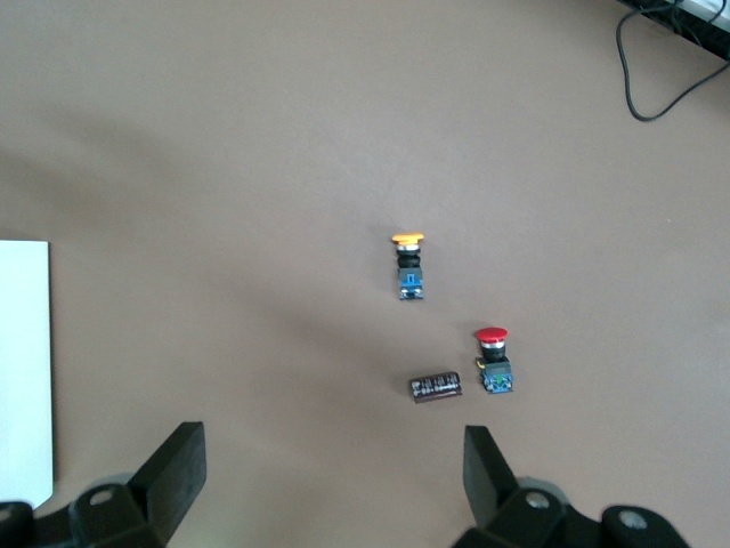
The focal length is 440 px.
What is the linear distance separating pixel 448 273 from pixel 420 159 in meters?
0.15

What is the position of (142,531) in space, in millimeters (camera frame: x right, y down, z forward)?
(-47, 53, 90)

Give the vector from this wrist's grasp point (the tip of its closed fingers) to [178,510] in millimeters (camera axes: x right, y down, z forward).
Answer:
(-45, 10, -34)

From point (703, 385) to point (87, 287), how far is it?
0.82m

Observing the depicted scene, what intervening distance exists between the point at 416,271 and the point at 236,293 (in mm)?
238

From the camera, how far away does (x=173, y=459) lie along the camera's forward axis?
126 millimetres

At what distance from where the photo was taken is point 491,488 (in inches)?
4.56

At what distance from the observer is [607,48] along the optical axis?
1.762 feet

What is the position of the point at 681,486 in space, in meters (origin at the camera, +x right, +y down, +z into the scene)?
(0.414, 0.279, 0.578)

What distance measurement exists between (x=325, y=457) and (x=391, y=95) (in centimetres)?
48.0

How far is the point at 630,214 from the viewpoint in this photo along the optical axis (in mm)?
552

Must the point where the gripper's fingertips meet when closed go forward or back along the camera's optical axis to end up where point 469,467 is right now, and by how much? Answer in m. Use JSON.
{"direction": "back", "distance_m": 0.022}

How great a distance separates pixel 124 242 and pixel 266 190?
202 mm

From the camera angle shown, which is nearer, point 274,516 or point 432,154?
point 432,154

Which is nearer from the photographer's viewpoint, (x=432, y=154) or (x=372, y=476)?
(x=432, y=154)

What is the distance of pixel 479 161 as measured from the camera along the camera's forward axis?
0.55 m

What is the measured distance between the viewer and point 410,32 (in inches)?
21.45

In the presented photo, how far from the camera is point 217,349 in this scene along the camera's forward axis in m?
0.59

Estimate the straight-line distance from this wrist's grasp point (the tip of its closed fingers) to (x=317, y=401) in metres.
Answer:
0.44

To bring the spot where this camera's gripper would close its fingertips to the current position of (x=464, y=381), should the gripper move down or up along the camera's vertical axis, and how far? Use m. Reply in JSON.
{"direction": "down", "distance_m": 0.079}

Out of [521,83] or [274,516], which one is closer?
[521,83]

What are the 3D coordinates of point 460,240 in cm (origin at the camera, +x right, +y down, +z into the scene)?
(11.8, -4.5, 56.3)

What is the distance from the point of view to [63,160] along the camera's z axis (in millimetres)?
574

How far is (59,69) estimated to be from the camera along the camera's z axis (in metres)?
0.56

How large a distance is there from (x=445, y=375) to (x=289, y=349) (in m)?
0.21
